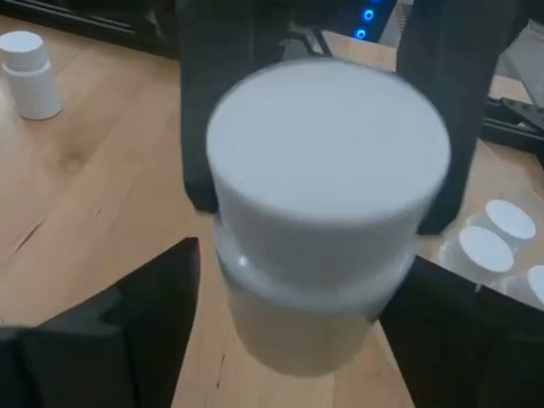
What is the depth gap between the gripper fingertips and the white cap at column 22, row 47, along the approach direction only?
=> 24.4 centimeters
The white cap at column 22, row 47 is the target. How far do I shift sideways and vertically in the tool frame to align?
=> Left: 20.2 centimeters; up: 7.0 centimeters
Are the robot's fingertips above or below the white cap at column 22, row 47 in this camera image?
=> Below
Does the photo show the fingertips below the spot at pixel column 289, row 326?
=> No
